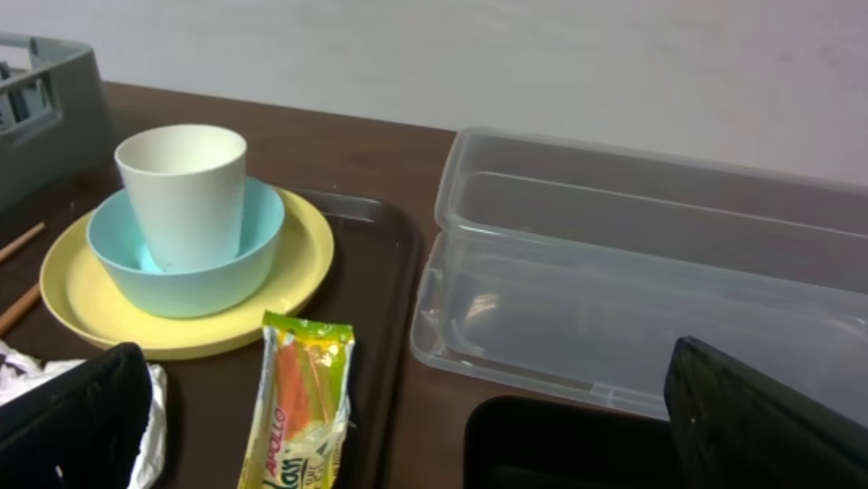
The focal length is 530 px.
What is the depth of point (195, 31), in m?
0.608
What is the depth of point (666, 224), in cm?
36.4
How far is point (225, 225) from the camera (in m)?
0.316
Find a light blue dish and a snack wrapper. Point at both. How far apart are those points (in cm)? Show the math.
Light blue dish: at (198, 293), depth ≈ 30.1 cm
Snack wrapper: at (298, 426), depth ≈ 25.0 cm
Difference across the image ≈ 8.6 cm
Depth difference = 30.1 − 25.0 = 5.1 cm
Straight-line distance = √(difference across the image² + depth difference²) = √(8.6² + 5.1²) = 10.0 cm
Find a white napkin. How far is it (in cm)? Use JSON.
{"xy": [21, 373], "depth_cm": 26.8}
